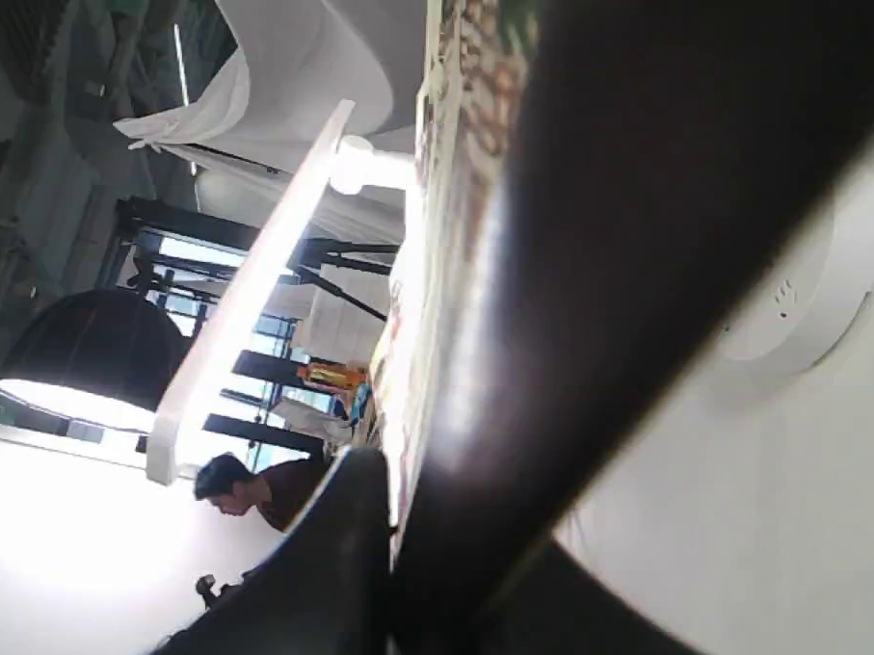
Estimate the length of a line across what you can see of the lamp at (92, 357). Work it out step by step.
Real span ≈ 55.6 cm
Endpoints: (66, 417), (122, 290)
Span in the image = √((122 - 66)² + (417 - 290)²) = 139 px
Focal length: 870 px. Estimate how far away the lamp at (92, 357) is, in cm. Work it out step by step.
Depth = focal length · real span / span in the image = 870 · 55.6 / 139 = 348.0 cm
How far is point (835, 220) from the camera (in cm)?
50.1
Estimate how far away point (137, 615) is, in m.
3.429
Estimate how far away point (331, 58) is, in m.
1.992
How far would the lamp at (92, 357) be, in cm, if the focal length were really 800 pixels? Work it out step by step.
Depth = focal length · real span / span in the image = 800 · 55.6 / 139 = 320.0 cm
